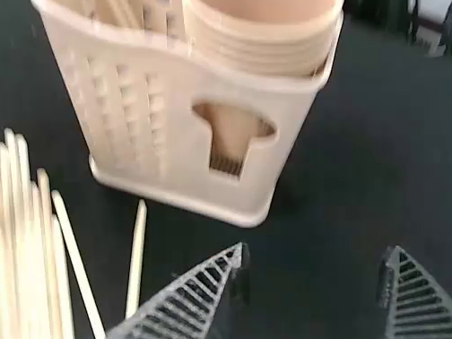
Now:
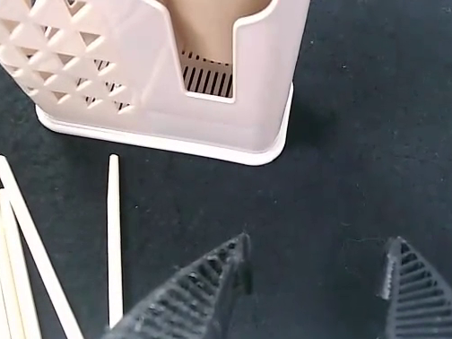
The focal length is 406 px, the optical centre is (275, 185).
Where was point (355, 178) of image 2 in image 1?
[315, 245]
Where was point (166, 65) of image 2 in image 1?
[201, 155]
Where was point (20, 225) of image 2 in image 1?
[66, 246]
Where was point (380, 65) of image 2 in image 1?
[344, 164]
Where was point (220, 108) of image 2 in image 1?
[229, 182]
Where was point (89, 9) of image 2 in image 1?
[164, 119]
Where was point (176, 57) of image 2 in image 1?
[208, 153]
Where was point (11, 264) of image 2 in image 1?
[55, 274]
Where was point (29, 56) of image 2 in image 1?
[106, 132]
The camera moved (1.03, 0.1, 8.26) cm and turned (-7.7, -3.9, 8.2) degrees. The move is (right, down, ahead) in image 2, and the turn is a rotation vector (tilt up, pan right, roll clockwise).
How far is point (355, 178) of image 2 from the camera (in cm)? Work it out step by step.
Match in image 1: (315, 245)
Lens distortion: small
With the camera's turn undone = (315, 245) rotated by (7.7, 3.9, -8.2) degrees = (347, 182)
Shift in x = 347 − 355 = -8 px, too small to triangulate
Depth by eye ≈ 22.3 cm
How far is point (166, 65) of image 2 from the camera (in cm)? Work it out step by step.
Match in image 1: (201, 155)
Lens distortion: small
With the camera's turn undone = (201, 155) rotated by (7.7, 3.9, -8.2) degrees = (221, 109)
Shift in x = 221 − 166 = 55 px
Pixels from centre = 221 − 275 = -54 px
Depth = (focal length × move right − pixels from centre × move ahead) / shift = (406 × 1.03 − (-54) × 8.26) / 55 = (418.18 − (-446.04)) / 55 = 864.22 / 55 = 15.7 cm
